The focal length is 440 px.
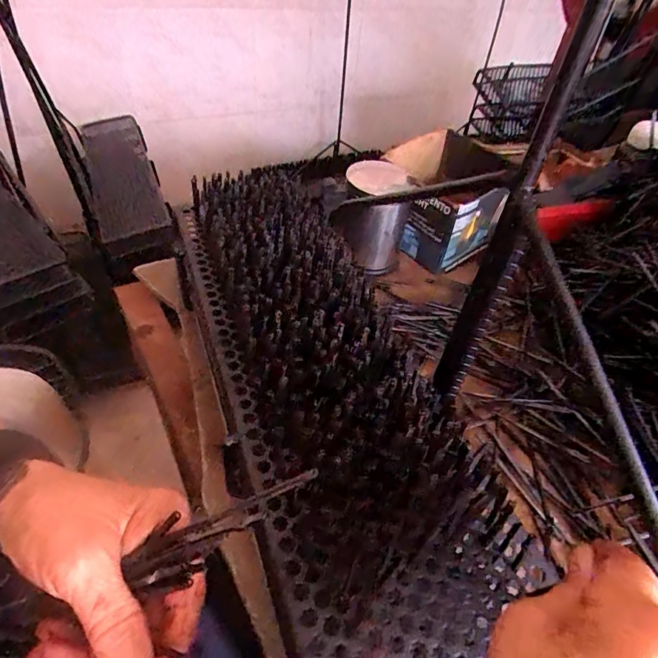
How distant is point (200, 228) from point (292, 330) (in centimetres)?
19.1

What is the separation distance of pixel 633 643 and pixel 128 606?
18.4cm

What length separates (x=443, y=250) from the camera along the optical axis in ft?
1.793

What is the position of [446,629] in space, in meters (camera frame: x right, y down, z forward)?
(0.057, 0.147, 0.215)

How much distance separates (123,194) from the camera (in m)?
1.245

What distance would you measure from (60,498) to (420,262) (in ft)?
1.567

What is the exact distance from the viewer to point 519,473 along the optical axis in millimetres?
365

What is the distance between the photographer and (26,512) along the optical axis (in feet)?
0.652

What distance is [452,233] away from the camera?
1.709ft

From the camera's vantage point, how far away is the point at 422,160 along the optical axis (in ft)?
2.155

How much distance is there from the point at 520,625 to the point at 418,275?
45.2 centimetres

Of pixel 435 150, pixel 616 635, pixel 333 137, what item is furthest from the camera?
pixel 333 137

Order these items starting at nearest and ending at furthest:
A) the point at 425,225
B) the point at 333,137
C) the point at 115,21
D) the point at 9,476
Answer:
the point at 9,476
the point at 425,225
the point at 115,21
the point at 333,137

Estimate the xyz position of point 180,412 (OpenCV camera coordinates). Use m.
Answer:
(-0.133, 0.074, 0.392)

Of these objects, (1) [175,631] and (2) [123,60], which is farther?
(2) [123,60]

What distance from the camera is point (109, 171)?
1238 millimetres

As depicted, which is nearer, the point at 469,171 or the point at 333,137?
the point at 469,171

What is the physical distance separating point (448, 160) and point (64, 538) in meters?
0.633

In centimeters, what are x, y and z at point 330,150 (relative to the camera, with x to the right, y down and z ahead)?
(0.7, -70.0, 171.7)

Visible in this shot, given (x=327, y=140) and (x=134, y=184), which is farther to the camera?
(x=327, y=140)

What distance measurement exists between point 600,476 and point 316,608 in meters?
0.270

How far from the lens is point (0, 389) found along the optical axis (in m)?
0.316

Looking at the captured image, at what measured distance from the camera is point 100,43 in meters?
1.221
